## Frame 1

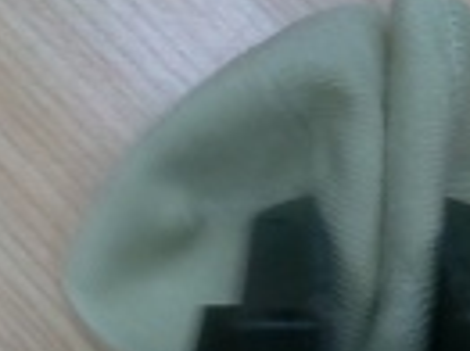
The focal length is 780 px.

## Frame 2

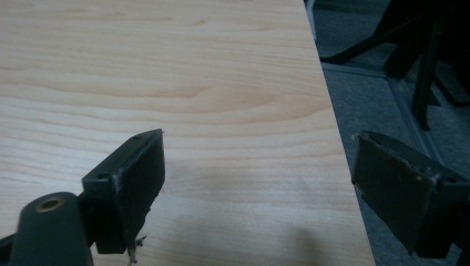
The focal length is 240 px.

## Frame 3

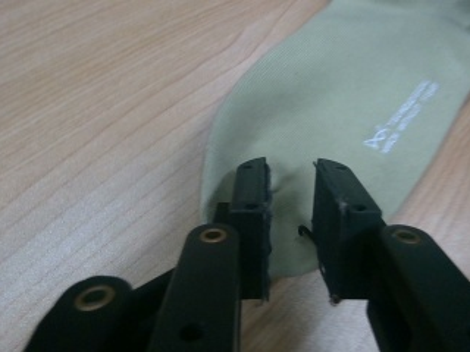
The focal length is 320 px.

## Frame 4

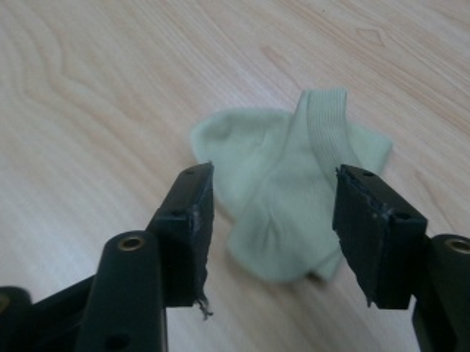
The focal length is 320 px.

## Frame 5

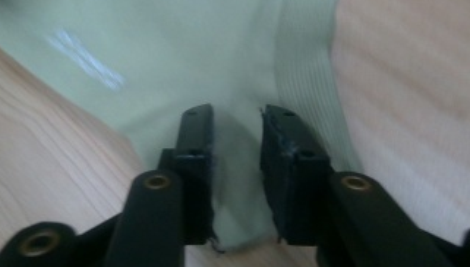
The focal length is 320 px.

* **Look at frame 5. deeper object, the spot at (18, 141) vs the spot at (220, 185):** spot at (18, 141)
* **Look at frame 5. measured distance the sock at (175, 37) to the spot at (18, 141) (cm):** 7.9
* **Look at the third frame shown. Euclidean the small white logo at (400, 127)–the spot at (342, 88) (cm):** 2.6
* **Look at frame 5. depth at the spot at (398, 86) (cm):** 12.9
